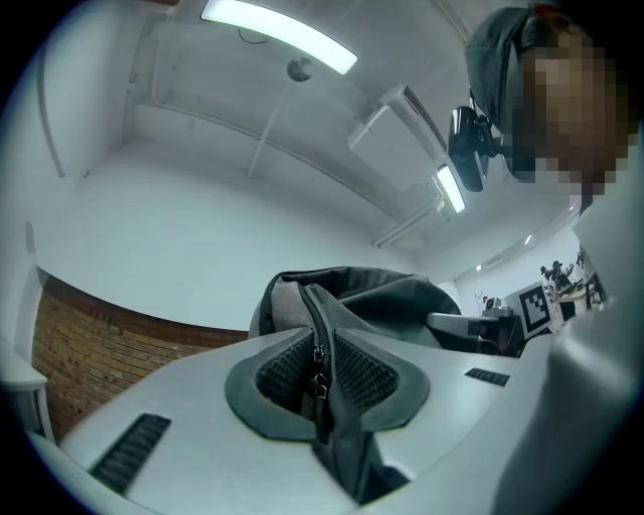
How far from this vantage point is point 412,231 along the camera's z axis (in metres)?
2.715

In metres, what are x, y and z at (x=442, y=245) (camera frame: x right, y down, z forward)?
(2.742, -0.245, 2.905)

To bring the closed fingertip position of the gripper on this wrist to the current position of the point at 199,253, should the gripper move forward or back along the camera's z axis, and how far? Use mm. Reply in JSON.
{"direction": "forward", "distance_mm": 834}

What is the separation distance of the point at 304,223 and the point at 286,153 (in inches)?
31.41

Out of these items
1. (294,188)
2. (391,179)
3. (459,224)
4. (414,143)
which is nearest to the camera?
(414,143)

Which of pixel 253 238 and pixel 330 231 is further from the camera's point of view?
pixel 330 231

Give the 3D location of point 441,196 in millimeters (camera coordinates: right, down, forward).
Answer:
(1722, -863, 1762)

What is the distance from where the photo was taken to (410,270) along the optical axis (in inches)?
117.21

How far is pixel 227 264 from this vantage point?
104.5 cm

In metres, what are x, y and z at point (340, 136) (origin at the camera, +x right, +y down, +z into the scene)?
(0.205, -1.261, 1.338)

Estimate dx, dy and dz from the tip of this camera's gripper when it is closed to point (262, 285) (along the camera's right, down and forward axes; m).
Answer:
(-0.469, 0.170, 1.026)

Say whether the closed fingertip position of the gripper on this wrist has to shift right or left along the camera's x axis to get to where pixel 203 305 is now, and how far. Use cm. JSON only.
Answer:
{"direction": "left", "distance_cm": 77.8}

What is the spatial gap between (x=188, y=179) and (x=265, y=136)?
0.841 meters

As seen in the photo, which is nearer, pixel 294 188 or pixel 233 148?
pixel 233 148

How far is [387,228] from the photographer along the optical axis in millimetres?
2536

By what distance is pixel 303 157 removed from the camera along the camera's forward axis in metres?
1.488

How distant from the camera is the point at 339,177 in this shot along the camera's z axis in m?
1.739

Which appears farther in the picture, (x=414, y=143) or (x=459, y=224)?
(x=459, y=224)

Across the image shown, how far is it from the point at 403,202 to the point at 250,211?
2134mm

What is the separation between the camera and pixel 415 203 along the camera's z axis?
2.116 meters

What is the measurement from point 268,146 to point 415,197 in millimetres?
2106

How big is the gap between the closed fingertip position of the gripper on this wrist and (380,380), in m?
0.055

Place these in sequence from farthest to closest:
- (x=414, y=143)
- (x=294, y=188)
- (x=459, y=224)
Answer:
(x=459, y=224), (x=294, y=188), (x=414, y=143)

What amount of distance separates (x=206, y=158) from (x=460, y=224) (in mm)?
4376

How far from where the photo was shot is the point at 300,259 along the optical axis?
1464 mm

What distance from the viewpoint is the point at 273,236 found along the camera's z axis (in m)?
1.387

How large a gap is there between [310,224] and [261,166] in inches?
34.33
